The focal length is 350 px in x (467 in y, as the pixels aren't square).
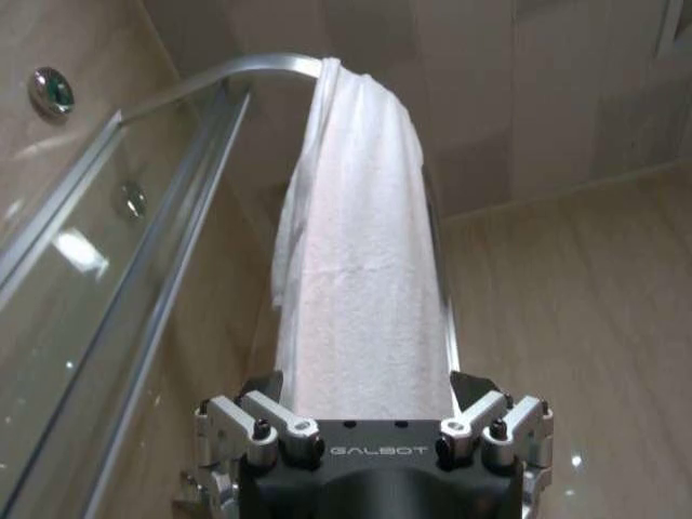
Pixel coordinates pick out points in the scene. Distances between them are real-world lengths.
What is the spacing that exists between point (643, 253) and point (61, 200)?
70.72 inches

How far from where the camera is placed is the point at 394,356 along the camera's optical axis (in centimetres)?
45.7

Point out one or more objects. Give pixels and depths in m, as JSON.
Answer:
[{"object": "white towel", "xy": [361, 281], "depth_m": 0.540}]

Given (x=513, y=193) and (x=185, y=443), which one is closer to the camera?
(x=185, y=443)

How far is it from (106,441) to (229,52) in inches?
43.55

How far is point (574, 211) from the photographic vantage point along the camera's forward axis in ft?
4.739

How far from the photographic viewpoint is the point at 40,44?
87.2 cm

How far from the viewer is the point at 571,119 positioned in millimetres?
1320

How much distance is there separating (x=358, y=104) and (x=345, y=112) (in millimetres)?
50

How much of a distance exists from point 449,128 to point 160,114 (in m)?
1.005

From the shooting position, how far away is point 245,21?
3.930 ft

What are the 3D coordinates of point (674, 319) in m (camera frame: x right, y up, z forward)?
(1.039, -0.132, 1.126)

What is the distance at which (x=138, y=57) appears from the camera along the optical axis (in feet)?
3.831

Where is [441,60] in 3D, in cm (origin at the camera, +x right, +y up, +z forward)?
(31.9, 53.5, 122.6)

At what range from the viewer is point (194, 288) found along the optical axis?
1273 mm

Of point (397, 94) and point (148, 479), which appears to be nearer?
point (148, 479)

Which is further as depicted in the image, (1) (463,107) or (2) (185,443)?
(1) (463,107)

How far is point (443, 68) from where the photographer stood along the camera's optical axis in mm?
1242
